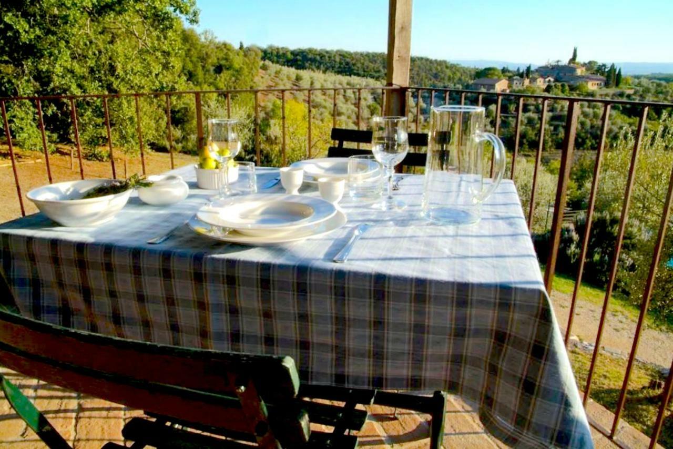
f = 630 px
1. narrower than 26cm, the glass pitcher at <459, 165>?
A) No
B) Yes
B
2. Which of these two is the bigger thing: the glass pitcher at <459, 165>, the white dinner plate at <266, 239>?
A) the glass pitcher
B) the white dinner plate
B
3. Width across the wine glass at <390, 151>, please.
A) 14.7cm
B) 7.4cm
B
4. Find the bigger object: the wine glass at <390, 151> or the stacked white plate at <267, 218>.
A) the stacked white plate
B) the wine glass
A
